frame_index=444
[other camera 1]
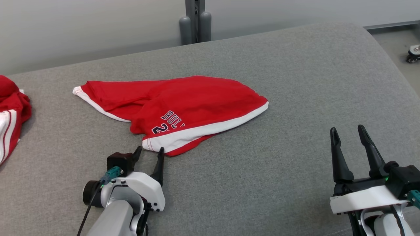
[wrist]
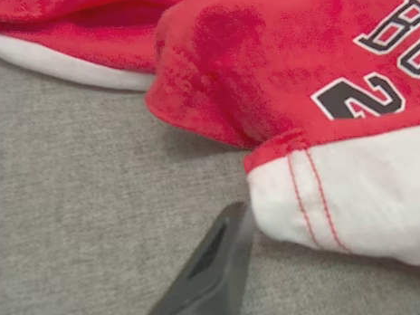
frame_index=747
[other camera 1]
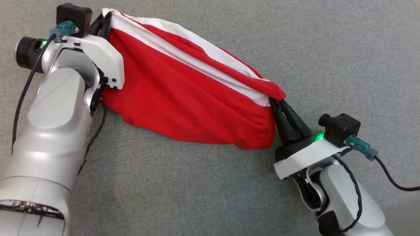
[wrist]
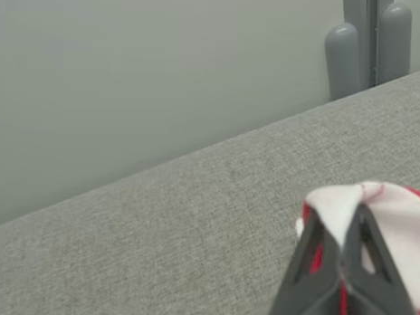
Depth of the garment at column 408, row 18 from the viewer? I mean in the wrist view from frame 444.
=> 132 mm
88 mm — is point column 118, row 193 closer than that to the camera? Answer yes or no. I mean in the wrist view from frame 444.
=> no
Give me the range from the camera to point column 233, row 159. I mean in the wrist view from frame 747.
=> 199 mm
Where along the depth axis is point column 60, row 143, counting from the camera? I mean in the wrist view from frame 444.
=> 157 mm
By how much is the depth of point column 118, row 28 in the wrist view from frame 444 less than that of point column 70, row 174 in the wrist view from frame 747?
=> 290 mm
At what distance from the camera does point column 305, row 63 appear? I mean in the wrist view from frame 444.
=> 124 mm
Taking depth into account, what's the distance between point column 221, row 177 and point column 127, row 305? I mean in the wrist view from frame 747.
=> 62 mm
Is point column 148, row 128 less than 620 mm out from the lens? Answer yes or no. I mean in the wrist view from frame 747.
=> yes
